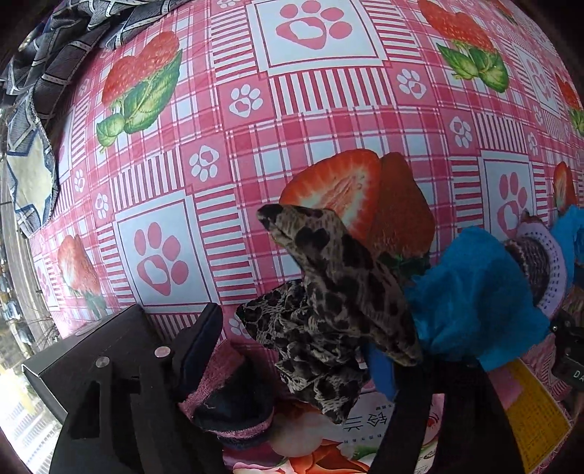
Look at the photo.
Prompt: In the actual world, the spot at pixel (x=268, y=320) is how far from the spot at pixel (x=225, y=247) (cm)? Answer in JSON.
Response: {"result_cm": 4.7}

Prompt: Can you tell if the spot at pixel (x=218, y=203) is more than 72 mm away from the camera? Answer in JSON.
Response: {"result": true}

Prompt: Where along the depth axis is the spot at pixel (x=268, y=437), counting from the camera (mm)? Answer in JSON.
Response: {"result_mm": 104}

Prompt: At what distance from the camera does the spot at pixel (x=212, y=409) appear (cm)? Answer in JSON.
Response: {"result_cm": 9.8}

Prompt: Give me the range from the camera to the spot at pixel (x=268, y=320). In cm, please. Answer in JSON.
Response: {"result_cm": 12.0}

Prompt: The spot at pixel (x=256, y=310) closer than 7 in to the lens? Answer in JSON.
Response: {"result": true}

